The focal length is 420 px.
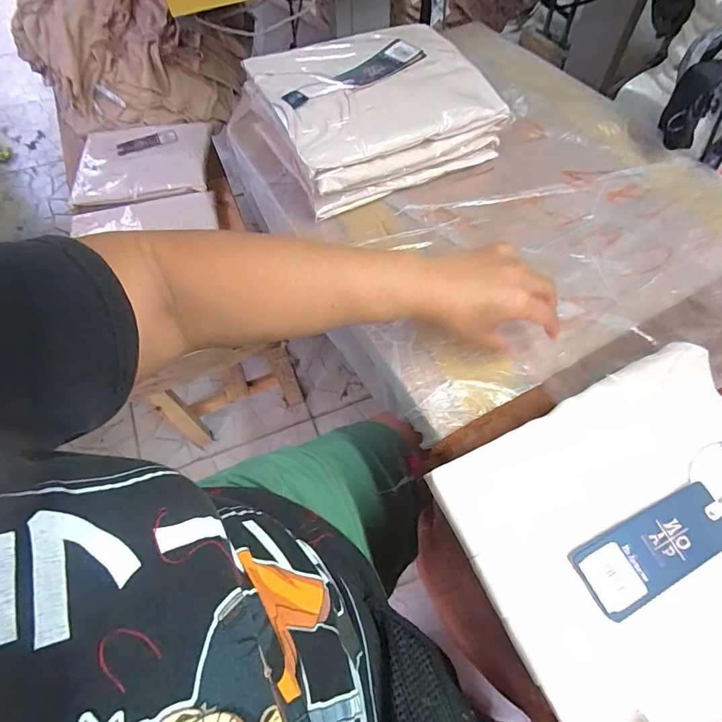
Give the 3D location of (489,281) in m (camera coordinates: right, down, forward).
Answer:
(0.098, -0.060, 0.316)

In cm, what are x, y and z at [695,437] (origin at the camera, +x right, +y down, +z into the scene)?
(26.5, 6.1, 33.0)

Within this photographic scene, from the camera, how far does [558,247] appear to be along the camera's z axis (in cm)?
46.9

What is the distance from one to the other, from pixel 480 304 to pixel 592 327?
0.173m

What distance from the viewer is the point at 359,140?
45.0cm

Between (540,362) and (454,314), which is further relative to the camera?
(540,362)

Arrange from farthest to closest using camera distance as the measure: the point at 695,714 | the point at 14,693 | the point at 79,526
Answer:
the point at 695,714 → the point at 79,526 → the point at 14,693

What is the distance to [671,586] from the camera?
0.929ft

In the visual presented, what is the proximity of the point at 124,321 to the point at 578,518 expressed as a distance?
12.99 inches

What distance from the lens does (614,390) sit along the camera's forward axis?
350mm

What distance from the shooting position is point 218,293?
0.271m

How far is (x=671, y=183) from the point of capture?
0.502 meters

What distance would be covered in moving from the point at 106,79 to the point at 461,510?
1.032m

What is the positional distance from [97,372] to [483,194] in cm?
47.2

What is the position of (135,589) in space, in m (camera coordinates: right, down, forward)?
(-0.089, 0.091, 0.165)

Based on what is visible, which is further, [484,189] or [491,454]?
[484,189]

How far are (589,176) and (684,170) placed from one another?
11.5 centimetres

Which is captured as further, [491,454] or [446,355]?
[446,355]

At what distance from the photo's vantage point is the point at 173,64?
85.9cm

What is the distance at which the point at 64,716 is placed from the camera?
136 millimetres

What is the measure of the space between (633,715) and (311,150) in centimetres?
52.2

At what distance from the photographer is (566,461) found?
33.0 centimetres

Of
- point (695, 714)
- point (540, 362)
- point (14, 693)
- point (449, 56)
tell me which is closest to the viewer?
point (14, 693)
